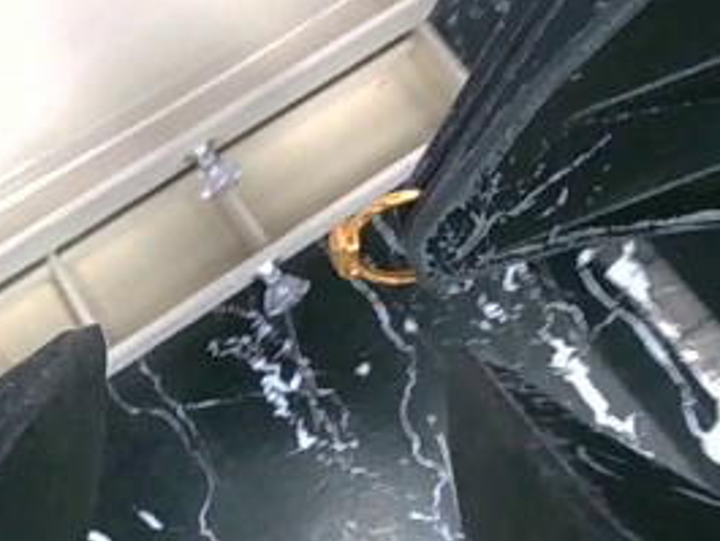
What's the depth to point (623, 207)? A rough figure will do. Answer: 177 millimetres.
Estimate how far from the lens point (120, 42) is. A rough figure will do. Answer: 406 millimetres.
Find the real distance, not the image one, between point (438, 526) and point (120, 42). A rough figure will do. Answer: 227 millimetres.
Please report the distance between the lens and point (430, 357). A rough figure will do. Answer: 439 millimetres.
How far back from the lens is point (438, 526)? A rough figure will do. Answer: 422 millimetres.
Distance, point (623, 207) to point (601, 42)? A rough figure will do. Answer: 36 millimetres.
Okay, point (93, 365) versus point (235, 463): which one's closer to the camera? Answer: Point (93, 365).
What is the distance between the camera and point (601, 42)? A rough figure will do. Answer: 149 millimetres.
